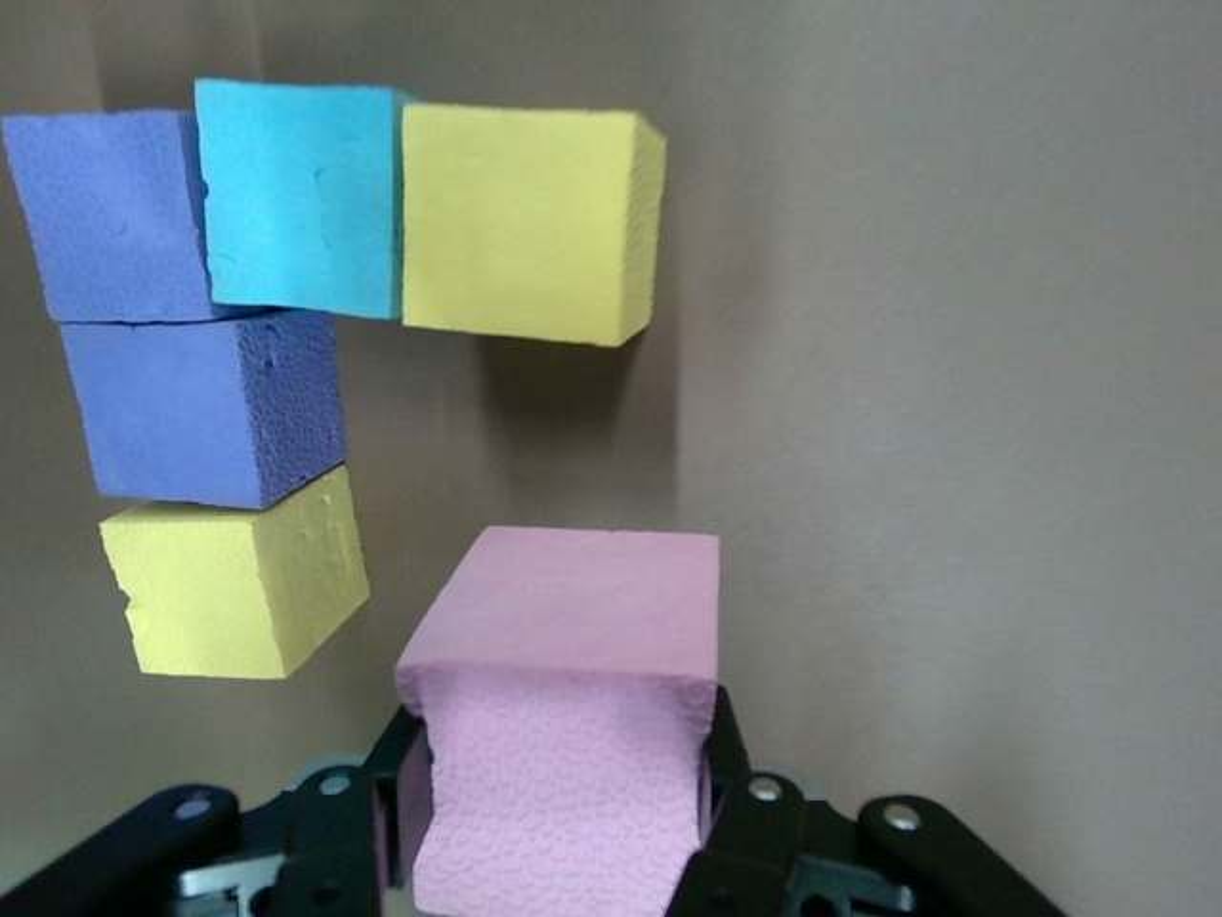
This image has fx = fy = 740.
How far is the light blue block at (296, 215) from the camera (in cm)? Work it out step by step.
Actual size ≈ 5.9 cm
Edge pixels: (292, 307), (302, 87)
Size in pixels = √((302 - 292)² + (307 - 87)²) = 220 px
Depth = focal length · actual size / size in pixels = 740 · 5.9 / 220 = 19.8 cm
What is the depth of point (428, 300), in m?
0.21
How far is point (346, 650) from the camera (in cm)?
32.0
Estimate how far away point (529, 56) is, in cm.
24.0
